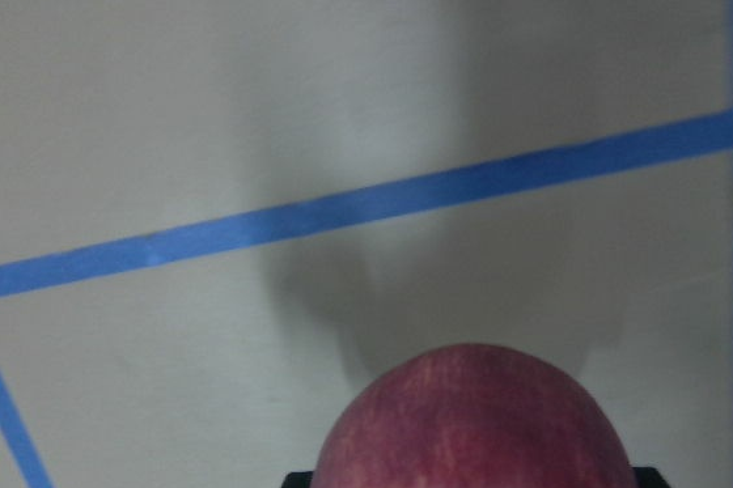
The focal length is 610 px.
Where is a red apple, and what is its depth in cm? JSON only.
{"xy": [477, 469], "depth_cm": 11.5}
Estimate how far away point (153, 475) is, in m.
0.202
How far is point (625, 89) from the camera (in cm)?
15.2
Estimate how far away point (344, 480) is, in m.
0.124
